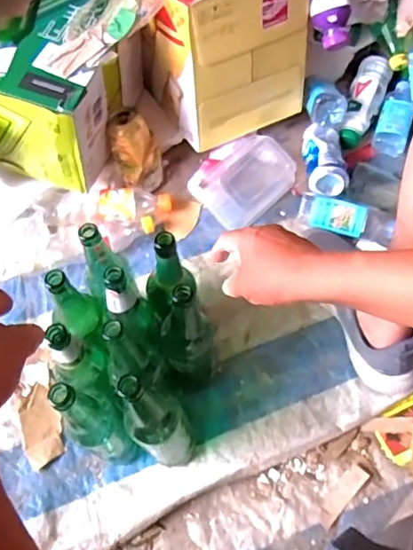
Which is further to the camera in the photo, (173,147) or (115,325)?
(173,147)

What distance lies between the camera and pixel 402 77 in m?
1.01

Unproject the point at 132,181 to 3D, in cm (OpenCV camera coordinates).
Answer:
(-13.2, -16.8, 94.5)

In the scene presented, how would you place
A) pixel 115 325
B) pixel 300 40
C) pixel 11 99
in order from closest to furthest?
pixel 115 325 → pixel 11 99 → pixel 300 40

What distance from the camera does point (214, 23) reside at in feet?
2.48

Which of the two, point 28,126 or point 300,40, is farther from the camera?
point 300,40

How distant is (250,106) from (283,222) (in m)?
0.21

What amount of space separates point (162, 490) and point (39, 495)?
17.0 cm

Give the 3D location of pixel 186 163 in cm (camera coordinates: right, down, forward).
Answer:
(-3.8, -20.9, 99.0)

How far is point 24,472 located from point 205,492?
0.834ft

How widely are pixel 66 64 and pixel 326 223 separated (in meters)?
0.48

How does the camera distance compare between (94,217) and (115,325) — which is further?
(94,217)

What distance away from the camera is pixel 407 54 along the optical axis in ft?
3.04

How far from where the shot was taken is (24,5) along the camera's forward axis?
2.632 ft

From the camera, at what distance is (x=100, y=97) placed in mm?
798

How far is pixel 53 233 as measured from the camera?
3.024 feet

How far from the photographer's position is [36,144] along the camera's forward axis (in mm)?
795

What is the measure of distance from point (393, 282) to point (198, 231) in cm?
54.5

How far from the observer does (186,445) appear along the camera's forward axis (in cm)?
71.9

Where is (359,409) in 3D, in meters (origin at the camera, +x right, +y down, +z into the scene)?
(0.219, 0.192, 0.800)

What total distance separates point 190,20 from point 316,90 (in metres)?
0.30

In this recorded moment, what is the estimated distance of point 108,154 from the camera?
2.973ft

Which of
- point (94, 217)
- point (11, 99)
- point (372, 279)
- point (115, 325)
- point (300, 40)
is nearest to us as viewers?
point (372, 279)
